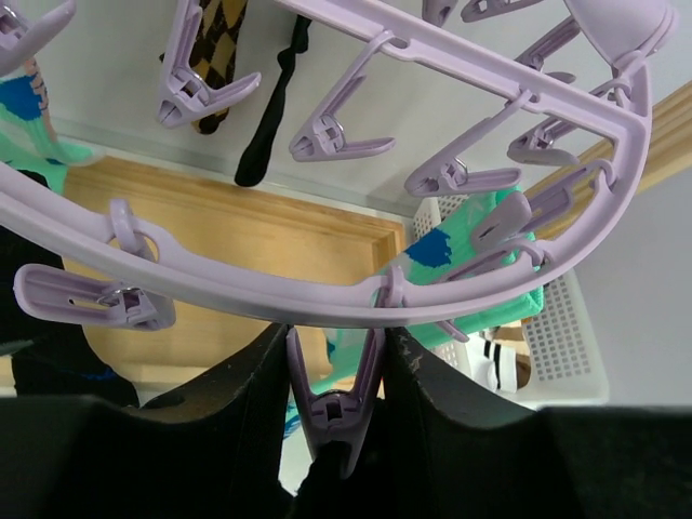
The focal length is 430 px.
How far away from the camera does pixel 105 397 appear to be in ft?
1.125

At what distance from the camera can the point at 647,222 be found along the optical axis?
0.617 m

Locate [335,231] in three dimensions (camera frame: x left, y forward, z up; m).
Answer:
(0.014, 0.600, 0.044)

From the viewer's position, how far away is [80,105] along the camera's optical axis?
49.1cm

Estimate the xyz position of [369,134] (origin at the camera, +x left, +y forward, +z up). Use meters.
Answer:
(-0.031, 0.572, 0.173)

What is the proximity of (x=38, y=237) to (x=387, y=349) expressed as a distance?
84mm

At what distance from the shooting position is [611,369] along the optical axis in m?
0.631

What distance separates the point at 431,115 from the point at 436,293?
0.478 metres

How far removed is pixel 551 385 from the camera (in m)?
0.642

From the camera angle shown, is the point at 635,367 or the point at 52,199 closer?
the point at 52,199

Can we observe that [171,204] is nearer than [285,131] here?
Yes

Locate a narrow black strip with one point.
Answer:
(270, 108)

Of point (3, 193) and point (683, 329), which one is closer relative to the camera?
point (3, 193)

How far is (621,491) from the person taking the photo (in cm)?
3.1

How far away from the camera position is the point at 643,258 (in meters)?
0.613

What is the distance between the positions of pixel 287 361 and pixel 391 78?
1.497 ft

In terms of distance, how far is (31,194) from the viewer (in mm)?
86

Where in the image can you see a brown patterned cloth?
(216, 32)

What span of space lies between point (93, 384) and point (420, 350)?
328 millimetres
